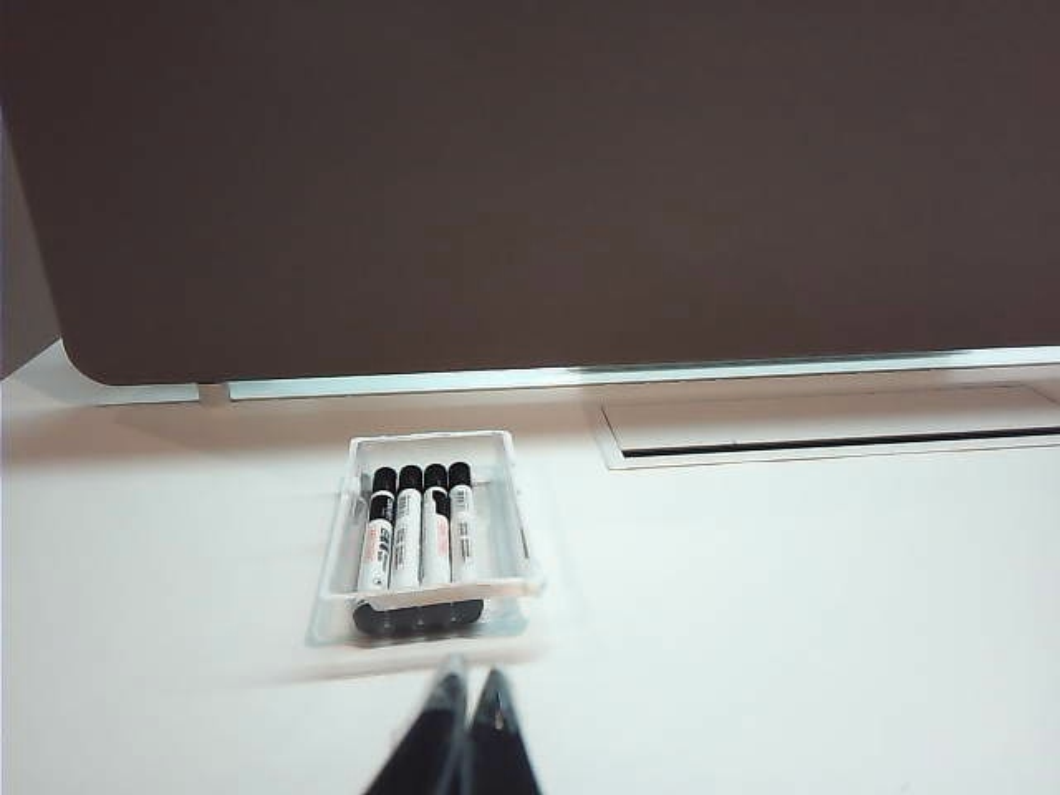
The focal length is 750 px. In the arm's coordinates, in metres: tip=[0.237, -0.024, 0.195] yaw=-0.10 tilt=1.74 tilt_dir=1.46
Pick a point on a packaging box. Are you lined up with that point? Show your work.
Packaging box: at (505, 519)
Where the gripper would land, going straight down: below the picture
Error right in the picture ≈ -0.017 m
Error up in the picture ≈ 0.311 m
Picture right, in the arm's axes = (cos(yaw), sin(yaw)) = (cos(-0.10), sin(-0.10)) = (0.995, -0.100)
Picture up, in the arm's axes = (-sin(yaw), cos(yaw)) = (0.100, 0.995)
Move = error right · picture right + error up · picture up = -0.017 · (0.995, -0.100) + 0.311 · (0.100, 0.995) = (0.014, 0.311) m
Target = tip + move = (0.237, -0.024) + (0.014, 0.311) = (0.251, 0.287) m
Distance to move = √(0.014² + 0.311²) = 0.311 m
Lined up (within 0.02 m)? 0.311 ≥ 0.02, so no
